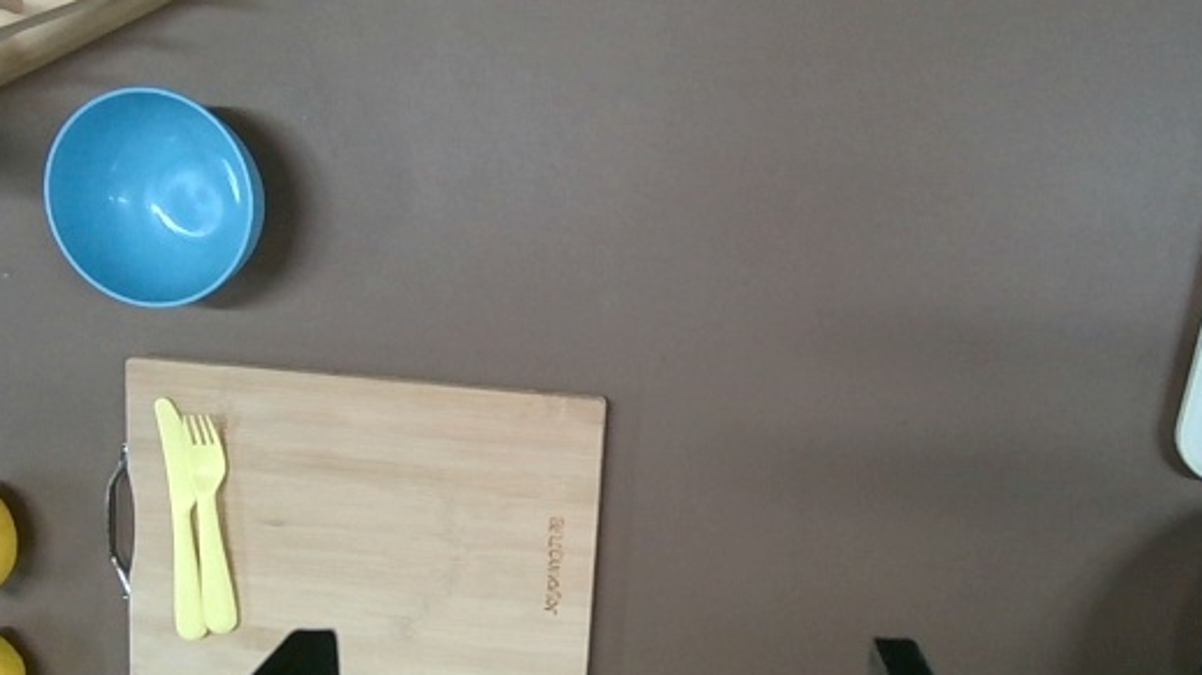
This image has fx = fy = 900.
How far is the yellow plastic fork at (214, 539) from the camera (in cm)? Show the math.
Physical span ≈ 15.3 cm
Opposite edges: (203, 417), (223, 631)
Apparent span = √((223 − 203)² + (631 − 417)²) = 215 px
Distance = focal length × physical span ÷ apparent span = 900 × 15.3 ÷ 215 = 64.0 cm
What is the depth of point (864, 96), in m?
0.578
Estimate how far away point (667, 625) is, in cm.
63.1
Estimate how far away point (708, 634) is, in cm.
63.1
